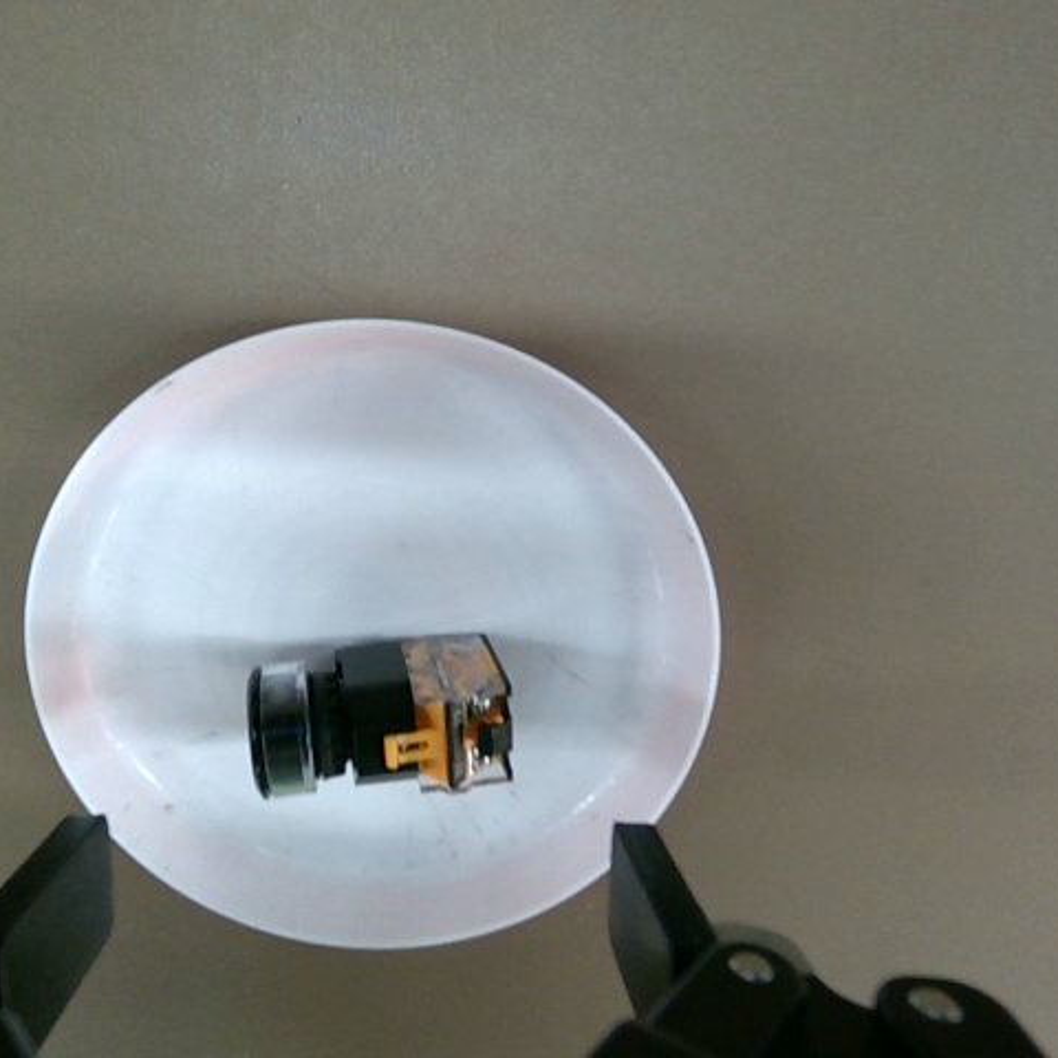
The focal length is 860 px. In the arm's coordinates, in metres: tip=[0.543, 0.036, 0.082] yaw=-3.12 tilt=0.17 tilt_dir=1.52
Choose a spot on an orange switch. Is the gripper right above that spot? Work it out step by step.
Orange switch: pixel (375, 724)
Spot straight below the gripper: (381, 714)
Gap right in the picture ~ -0.001 m
Gap up in the picture ~ -0.002 m
Picture right, in the arm's axes = (cos(yaw), sin(yaw)) = (cos(-3.12), sin(-3.12)) = (-1.000, -0.022)
Picture up, in the arm's axes = (-sin(yaw), cos(yaw)) = (0.022, -1.000)
Move = gap right * picture right + gap up * picture up = -0.001 * (-1.000, -0.022) + (-0.002) * (0.022, -1.000) = (0.001, 0.002) m
New position = tip + move = (0.543, 0.036) + (0.001, 0.002) = (0.544, 0.038) m
Distance to move = sqrt(0.001**2 + 0.002**2) = 0.002 m
Lined up (within 0.02 m)? 0.002 < 0.02, so yes
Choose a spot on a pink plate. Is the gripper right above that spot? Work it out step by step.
Pink plate: pixel (375, 441)
Spot straight below the gripper: (381, 714)
Gap right in the picture ~ -0.001 m
Gap up in the picture ~ 0.063 m
Picture right, in the arm's axes = (cos(yaw), sin(yaw)) = (cos(-3.12), sin(-3.12)) = (-1.000, -0.022)
Picture up, in the arm's axes = (-sin(yaw), cos(yaw)) = (0.022, -1.000)
Move = gap right * picture right + gap up * picture up = -0.001 * (-1.000, -0.022) + 0.063 * (0.022, -1.000) = (0.002, -0.063) m
New position = tip + move = (0.543, 0.036) + (0.002, -0.063) = (0.545, -0.027) m
Distance to move = sqrt(0.002**2 + (-0.063)**2) = 0.063 m
Lined up (within 0.02 m)? 0.063 >= 0.02, so no
